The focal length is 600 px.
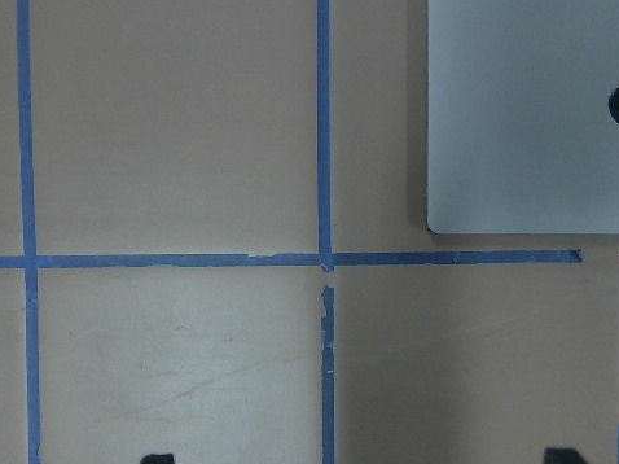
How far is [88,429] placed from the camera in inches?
19.32

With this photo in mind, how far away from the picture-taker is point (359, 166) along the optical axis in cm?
48.7

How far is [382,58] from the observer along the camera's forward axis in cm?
48.6

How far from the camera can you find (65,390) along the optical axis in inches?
19.32

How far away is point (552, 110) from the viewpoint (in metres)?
0.48

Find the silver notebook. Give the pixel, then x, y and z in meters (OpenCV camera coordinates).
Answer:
(578, 96), at (0.212, -0.107, 0.477)

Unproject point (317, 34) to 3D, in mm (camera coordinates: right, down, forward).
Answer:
(7, -158, 486)

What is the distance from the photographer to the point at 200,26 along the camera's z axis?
19.17 inches

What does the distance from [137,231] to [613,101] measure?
393 mm

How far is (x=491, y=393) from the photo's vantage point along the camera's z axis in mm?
486

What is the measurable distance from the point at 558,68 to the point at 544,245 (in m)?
0.14

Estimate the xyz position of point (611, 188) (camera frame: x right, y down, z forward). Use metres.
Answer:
(0.239, -0.034, 0.477)

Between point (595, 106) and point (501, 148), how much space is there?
0.08 metres

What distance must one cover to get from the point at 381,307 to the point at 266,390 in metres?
0.12

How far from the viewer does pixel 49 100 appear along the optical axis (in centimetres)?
48.9
